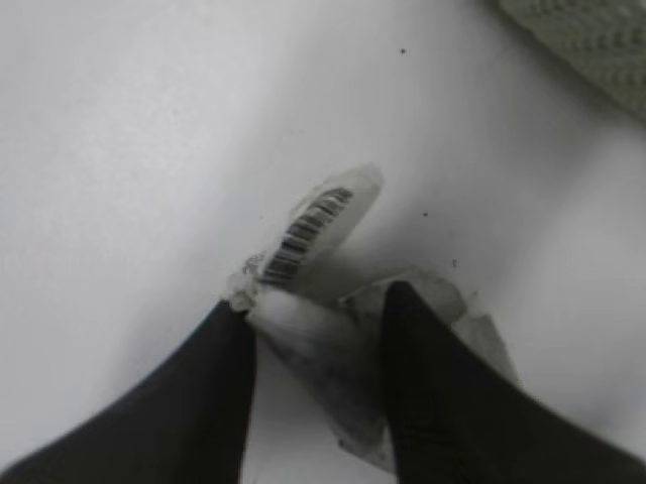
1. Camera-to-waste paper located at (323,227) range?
0.108 meters
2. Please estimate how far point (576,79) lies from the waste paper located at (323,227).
0.065 meters
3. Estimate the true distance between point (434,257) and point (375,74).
0.043 meters
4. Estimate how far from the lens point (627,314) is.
0.121 meters
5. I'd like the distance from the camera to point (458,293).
0.117 meters
